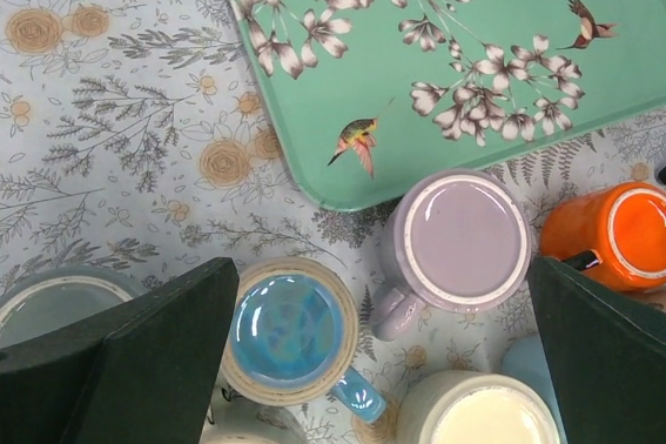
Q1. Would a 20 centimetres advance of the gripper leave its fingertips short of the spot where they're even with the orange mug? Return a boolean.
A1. False

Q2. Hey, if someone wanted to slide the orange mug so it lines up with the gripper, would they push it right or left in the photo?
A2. left

